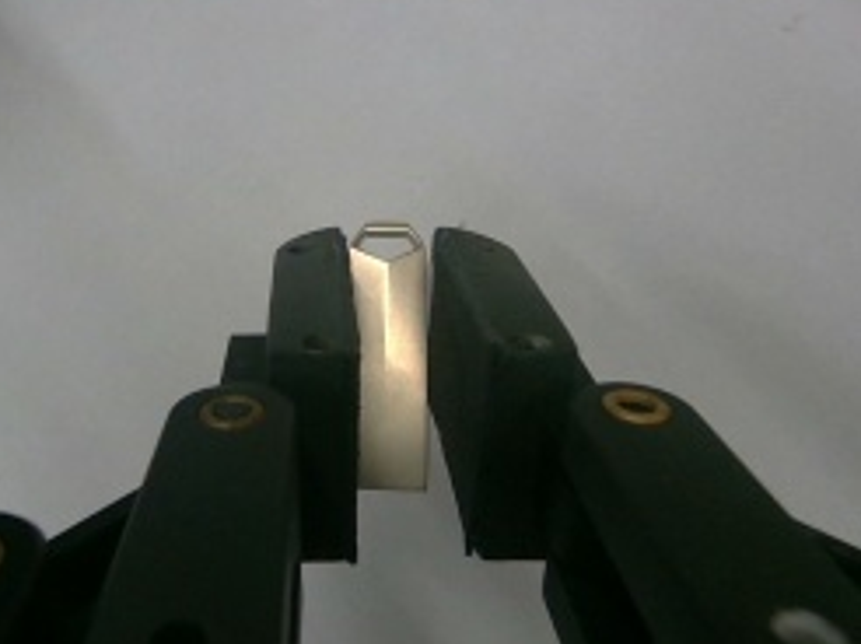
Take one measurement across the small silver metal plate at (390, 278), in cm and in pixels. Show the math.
True size: about 3.4 cm
Edge pixels: (388, 222), (388, 488)
Size in pixels = 488 - 222 = 266 px
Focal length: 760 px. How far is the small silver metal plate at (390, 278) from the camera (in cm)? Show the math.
Distance from the camera = focal length * true size / size in pixels = 760 * 3.4 / 266 = 9.7 cm
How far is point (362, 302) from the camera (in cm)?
9.5
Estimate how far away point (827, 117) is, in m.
0.137
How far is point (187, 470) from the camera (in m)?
0.064
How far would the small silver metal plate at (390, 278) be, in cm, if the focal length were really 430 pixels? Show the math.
Distance from the camera = focal length * true size / size in pixels = 430 * 3.4 / 266 = 5.5 cm
